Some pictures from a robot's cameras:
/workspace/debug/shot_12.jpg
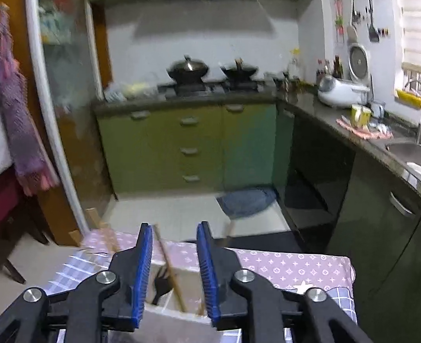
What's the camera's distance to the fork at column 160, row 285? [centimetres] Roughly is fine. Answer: about 27 centimeters
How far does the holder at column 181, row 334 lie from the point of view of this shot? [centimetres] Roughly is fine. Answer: about 23 centimeters
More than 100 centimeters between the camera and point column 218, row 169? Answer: yes
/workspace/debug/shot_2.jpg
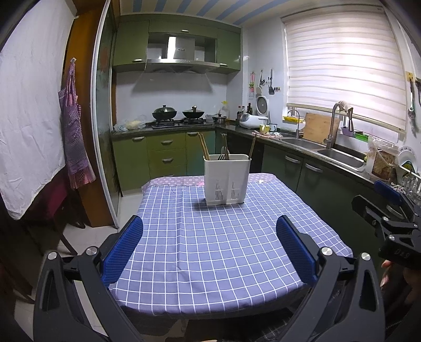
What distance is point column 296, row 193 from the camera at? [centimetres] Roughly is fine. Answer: about 102 centimeters
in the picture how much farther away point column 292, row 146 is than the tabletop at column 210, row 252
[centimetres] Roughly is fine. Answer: about 68 centimeters
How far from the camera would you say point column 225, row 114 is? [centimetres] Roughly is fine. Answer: about 247 centimeters
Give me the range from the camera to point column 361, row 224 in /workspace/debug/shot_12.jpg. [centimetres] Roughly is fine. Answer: about 80 centimeters
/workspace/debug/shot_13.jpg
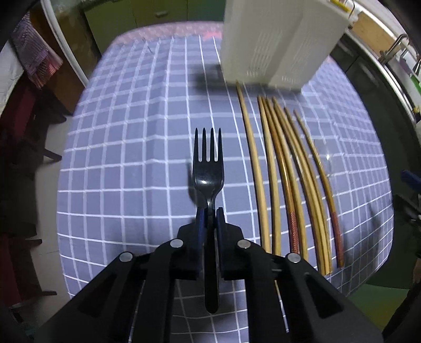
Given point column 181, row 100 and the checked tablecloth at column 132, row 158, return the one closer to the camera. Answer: the checked tablecloth at column 132, row 158
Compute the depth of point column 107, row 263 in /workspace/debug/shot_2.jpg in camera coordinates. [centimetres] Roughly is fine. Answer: about 6 centimeters
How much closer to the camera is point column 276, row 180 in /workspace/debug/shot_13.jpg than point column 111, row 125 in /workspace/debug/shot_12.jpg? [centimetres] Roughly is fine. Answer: 139 centimeters
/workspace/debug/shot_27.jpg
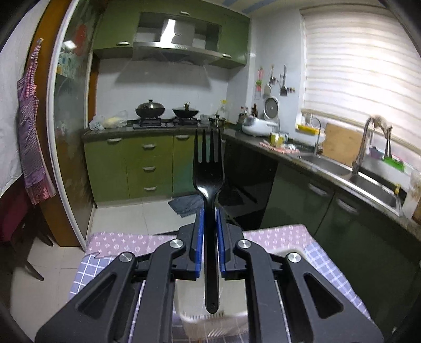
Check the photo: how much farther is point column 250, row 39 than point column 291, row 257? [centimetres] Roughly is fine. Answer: about 140 centimeters
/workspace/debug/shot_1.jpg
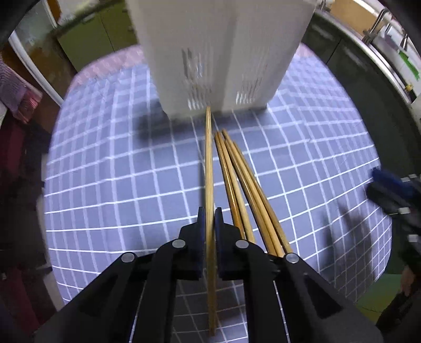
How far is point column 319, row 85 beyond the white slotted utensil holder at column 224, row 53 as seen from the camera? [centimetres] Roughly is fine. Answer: about 12 centimeters
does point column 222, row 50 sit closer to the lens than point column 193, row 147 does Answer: yes
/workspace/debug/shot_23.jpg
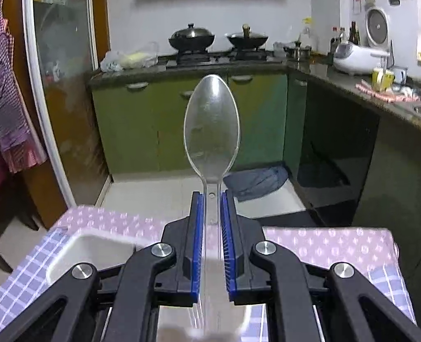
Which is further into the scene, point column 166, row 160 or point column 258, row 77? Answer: point column 166, row 160
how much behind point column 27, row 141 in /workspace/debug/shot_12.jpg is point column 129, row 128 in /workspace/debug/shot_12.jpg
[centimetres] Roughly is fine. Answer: about 66 centimeters
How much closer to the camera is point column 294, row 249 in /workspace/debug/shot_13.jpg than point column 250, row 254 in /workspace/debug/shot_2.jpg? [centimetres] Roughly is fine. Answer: 19 centimeters
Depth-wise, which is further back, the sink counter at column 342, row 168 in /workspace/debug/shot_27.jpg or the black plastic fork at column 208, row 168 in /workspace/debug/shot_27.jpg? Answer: the sink counter
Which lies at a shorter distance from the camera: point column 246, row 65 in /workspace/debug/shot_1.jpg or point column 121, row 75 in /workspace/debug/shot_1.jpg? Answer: point column 246, row 65 in /workspace/debug/shot_1.jpg
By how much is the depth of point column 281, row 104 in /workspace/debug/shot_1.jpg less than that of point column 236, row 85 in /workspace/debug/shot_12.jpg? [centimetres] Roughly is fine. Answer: 153 centimeters
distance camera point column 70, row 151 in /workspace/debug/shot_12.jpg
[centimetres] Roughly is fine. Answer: about 117 centimeters
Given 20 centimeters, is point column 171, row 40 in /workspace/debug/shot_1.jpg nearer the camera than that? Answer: yes
